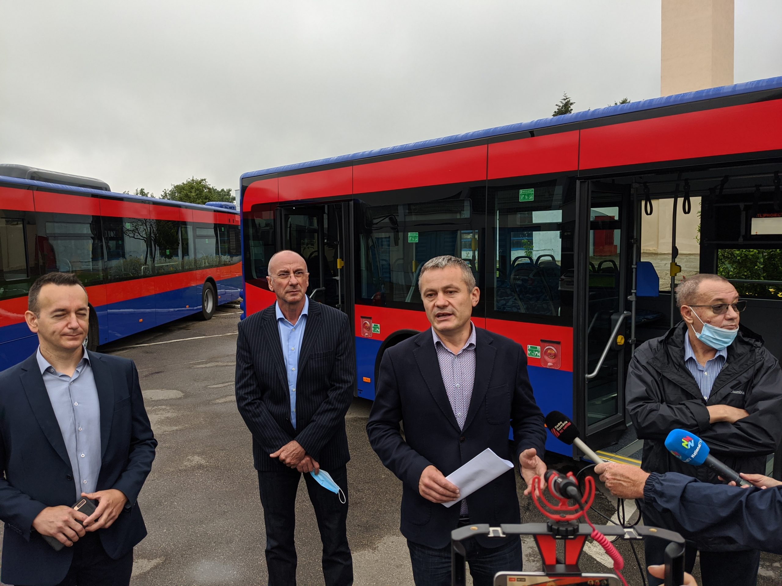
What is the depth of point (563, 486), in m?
0.722
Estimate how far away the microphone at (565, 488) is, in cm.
73.3
